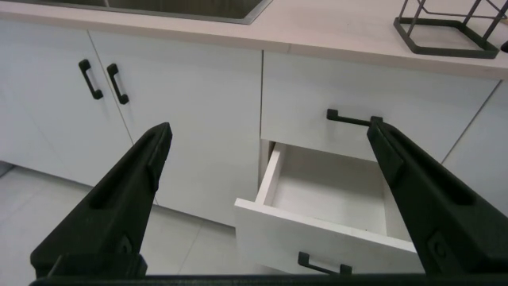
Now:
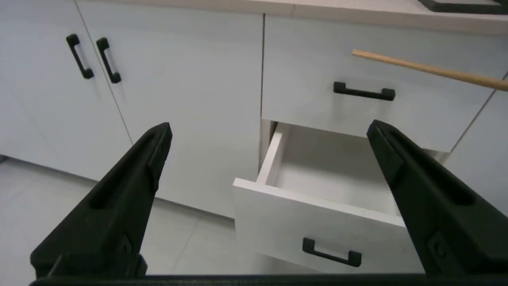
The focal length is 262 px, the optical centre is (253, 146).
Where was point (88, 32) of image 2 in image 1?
[99, 58]
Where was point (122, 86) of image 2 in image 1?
[130, 107]
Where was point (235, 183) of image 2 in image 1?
[236, 204]
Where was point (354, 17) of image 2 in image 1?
[345, 56]
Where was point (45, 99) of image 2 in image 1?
[55, 115]
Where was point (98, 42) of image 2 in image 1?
[108, 67]
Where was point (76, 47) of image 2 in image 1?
[88, 71]
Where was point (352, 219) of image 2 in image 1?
[342, 238]
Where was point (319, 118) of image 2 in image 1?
[314, 140]
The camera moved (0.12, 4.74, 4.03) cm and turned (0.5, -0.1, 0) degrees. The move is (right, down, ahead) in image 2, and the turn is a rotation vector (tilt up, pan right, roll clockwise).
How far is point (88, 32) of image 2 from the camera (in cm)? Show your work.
Match in image 1: (99, 58)
Lens distortion: small
Without the rotation = (99, 58) rotated by (-0.5, 0.1, 0) degrees = (100, 61)
Disparity in y = 61 − 32 = 29 px
Pixels from centre = 61 − 146 = -85 px
Depth = (focal length × move down − pixels from centre × move ahead) / disparity = (262 × 4.74 − (-85) × 4.03) / 29 = (1241.88 − (-342.55)) / 29 = 1584.43 / 29 = 54.6 cm
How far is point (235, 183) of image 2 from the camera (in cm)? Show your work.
Match in image 1: (236, 204)
Lens distortion: small
Without the rotation = (236, 204) rotated by (-0.5, 0.1, 0) degrees = (236, 206)
Disparity in y = 206 − 183 = 23 px
Pixels from centre = 206 − 146 = 60 px
Depth = (focal length × move down − pixels from centre × move ahead) / disparity = (262 × 4.74 − 60 × 4.03) / 23 = (1241.88 − 241.8) / 23 = 1000.08 / 23 = 43.5 cm
